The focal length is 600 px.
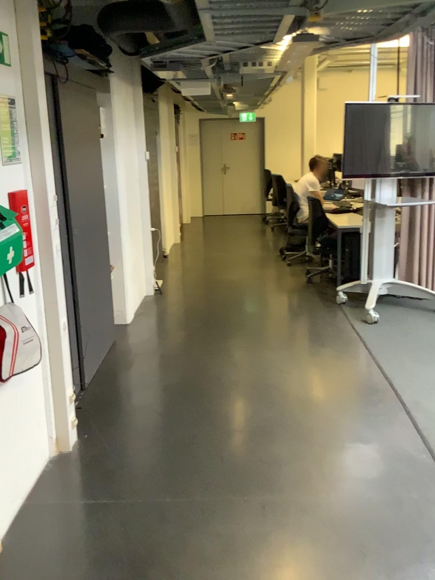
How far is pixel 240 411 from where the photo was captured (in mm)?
3643

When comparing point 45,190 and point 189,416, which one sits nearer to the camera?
point 45,190

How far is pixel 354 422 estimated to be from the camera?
11.4 feet

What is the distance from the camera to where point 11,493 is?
2.67 m

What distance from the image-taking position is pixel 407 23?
2.83m

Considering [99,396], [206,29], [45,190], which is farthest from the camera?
[99,396]

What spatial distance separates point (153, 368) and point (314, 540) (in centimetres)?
208

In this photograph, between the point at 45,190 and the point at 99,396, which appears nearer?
the point at 45,190

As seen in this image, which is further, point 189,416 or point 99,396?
point 99,396

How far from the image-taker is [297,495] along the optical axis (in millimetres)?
2797

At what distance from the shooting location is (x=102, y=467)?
3.09 m

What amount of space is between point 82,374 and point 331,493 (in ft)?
6.58

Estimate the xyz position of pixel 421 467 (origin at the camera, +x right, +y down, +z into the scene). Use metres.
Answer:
(1.01, 0.87, 2.98)

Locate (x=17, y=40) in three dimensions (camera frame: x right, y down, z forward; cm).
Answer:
(-91, -114, 271)

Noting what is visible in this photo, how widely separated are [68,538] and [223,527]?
2.13 feet

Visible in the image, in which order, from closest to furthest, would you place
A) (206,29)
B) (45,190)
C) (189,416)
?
(206,29) < (45,190) < (189,416)

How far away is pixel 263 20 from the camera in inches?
99.6

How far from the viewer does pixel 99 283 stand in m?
4.56

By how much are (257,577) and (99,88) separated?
10.8 ft

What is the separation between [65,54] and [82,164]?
0.75 meters

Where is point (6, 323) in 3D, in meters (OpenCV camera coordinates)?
(-0.85, 0.13, 2.43)

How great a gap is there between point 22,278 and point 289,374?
2094 millimetres

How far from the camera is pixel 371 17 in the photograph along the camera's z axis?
8.85 ft
